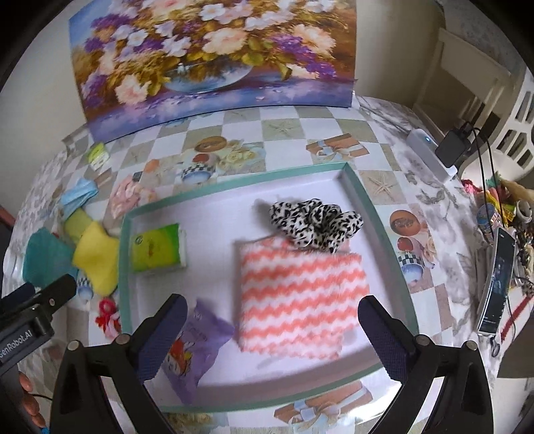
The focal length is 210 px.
If the photo is revealed on screen with an upward wipe, which of the purple wipes packet at (193, 351) or the spotted scrunchie shows up first?
Answer: the purple wipes packet
If the spotted scrunchie drifted to the left in the image, would it gain clearance from the purple wipes packet at (193, 351)?
Answer: no
If a level laser beam moves upward across the image from its bottom, which of the spotted scrunchie or the purple wipes packet at (193, 351) does it cross first?
Answer: the purple wipes packet
Would pulling the purple wipes packet at (193, 351) toward the spotted scrunchie mean dragging it to the right in the image?
Answer: yes
